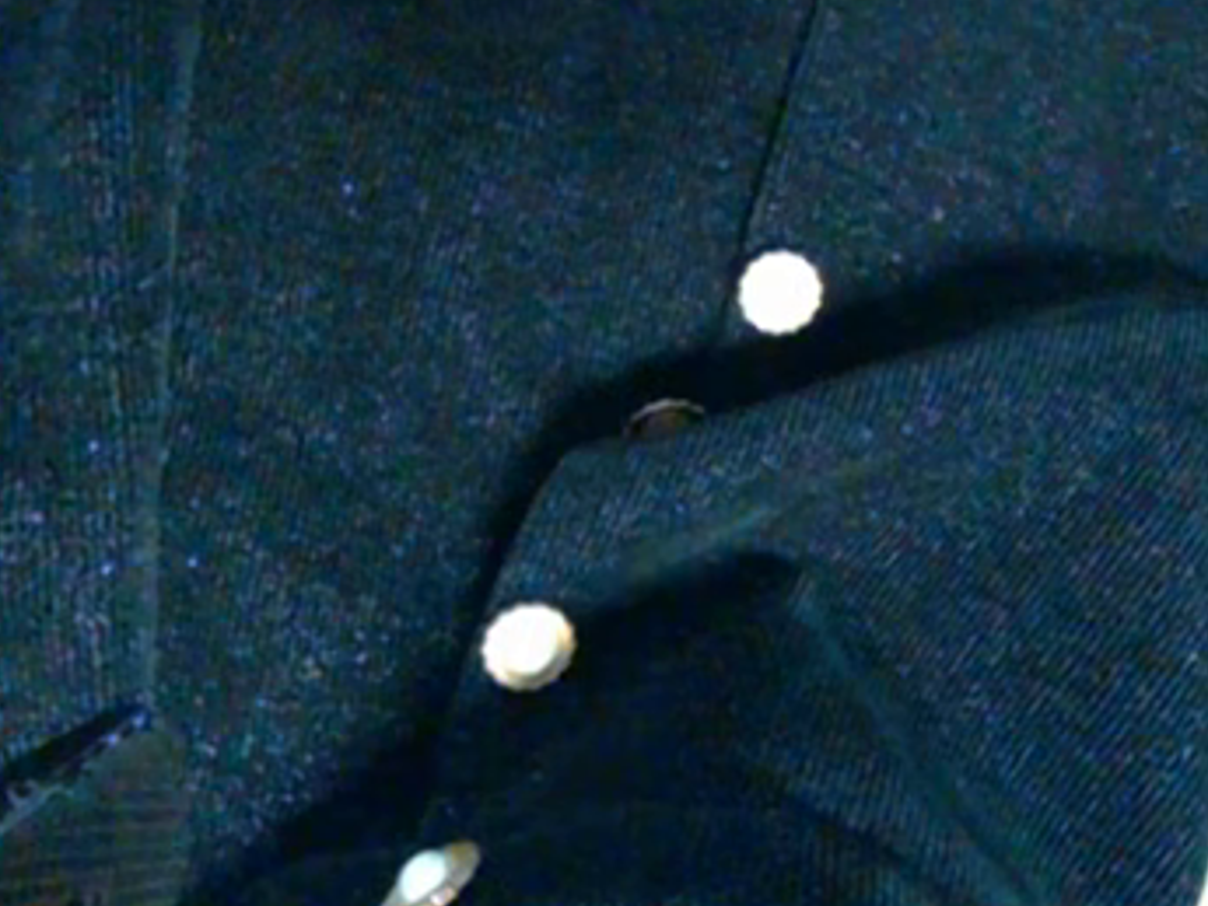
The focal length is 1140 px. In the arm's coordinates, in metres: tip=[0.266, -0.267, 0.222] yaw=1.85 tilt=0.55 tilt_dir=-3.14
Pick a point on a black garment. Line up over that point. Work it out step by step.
Black garment: at (211, 106)
Spot straight below the gripper: (554, 546)
Gap right in the image ≈ -0.090 m
Gap up in the image ≈ 0.112 m
Image right, in the arm's axes = (cos(yaw), sin(yaw)) = (cos(1.85), sin(1.85)) = (-0.276, 0.961)
Image up, in the arm's axes = (-sin(yaw), cos(yaw)) = (-0.961, -0.276)
Move = gap right × image right + gap up × image up = -0.090 × (-0.276, 0.961) + 0.112 × (-0.961, -0.276) = (-0.083, -0.117) m
Target = tip + move = (0.266, -0.267) + (-0.083, -0.117) = (0.183, -0.384) m
Length of the move = √((-0.083)² + (-0.117)²) = 0.143 m
Lined up before moving (within 0.02 m)? 0.143 ≥ 0.02, so no
